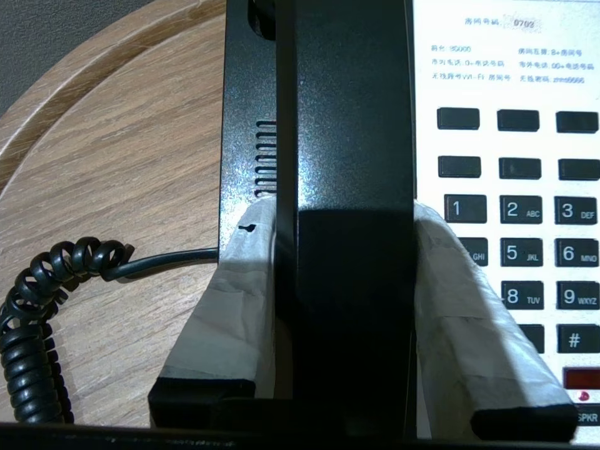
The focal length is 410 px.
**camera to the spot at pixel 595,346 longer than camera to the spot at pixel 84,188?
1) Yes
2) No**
2) No

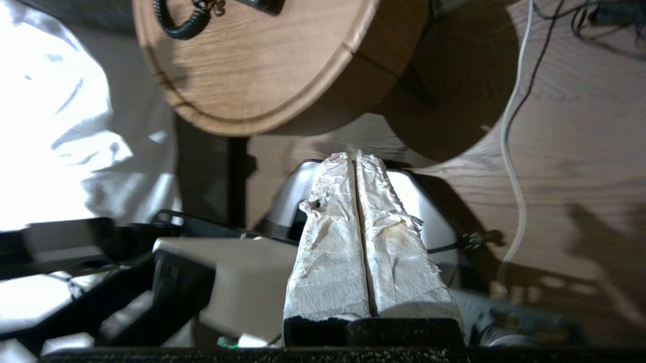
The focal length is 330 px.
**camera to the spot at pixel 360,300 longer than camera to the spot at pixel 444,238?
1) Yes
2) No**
2) No

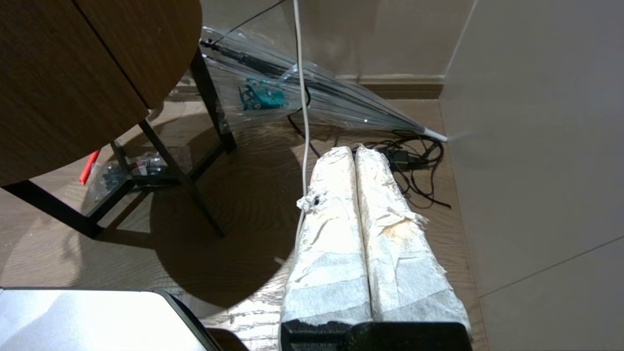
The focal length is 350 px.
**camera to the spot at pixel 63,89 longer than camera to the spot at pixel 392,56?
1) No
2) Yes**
1) No

